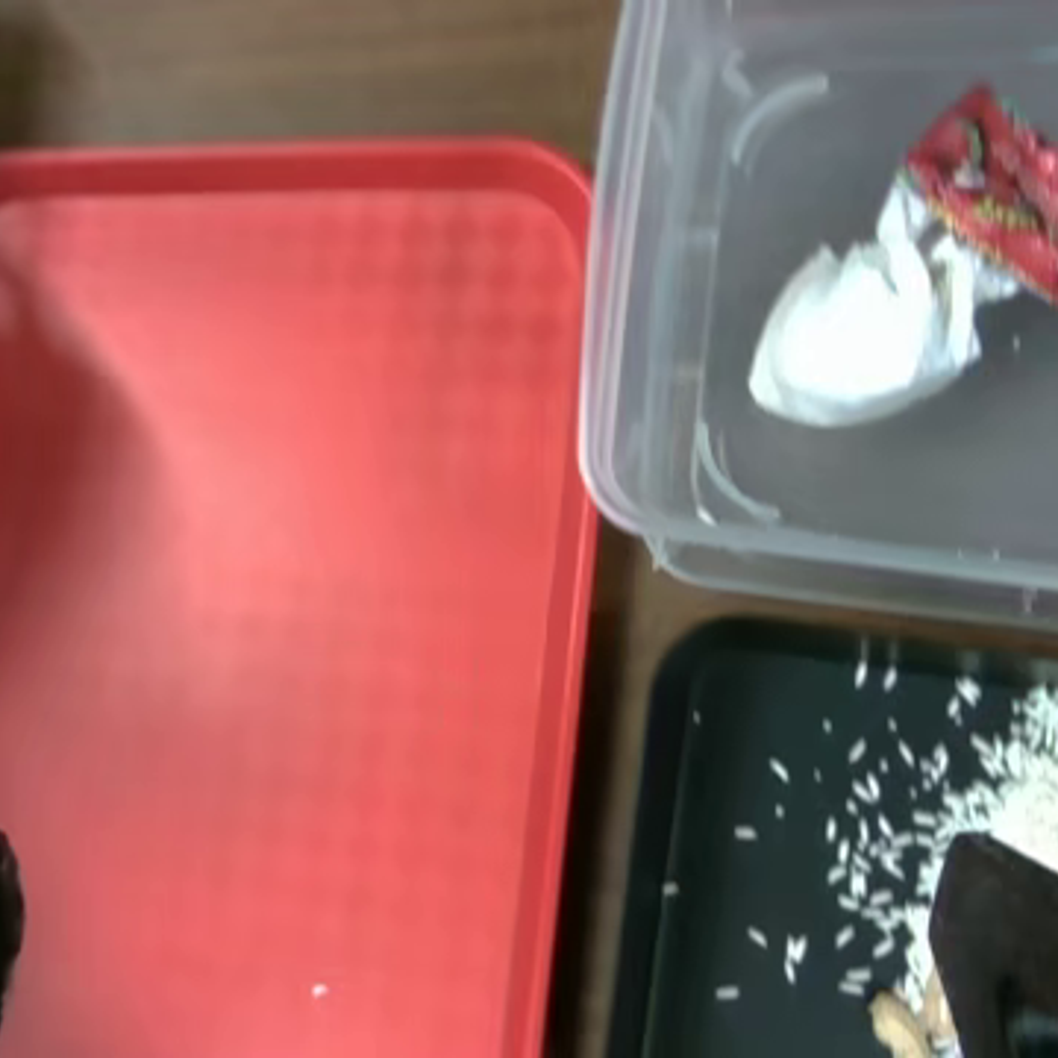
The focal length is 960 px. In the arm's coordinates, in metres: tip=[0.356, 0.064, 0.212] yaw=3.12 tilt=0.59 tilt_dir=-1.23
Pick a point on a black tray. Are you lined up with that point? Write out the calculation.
Black tray: at (756, 677)
Where the gripper would land: (637, 710)
Offset right in the image ≈ 0.037 m
Offset up in the image ≈ 0.011 m
Image right, in the arm's axes = (cos(yaw), sin(yaw)) = (cos(3.12), sin(3.12)) = (-1.000, 0.022)
Image up, in the arm's axes = (-sin(yaw), cos(yaw)) = (-0.022, -1.000)
Move = offset right × image right + offset up × image up = 0.037 × (-1.000, 0.022) + 0.011 × (-0.022, -1.000) = (-0.037, -0.010) m
New position = tip + move = (0.356, 0.064) + (-0.037, -0.010) = (0.319, 0.054) m
Length of the move = √((-0.037)² + (-0.010)²) = 0.038 m
Lined up (within 0.02 m)? 0.038 ≥ 0.02, so no
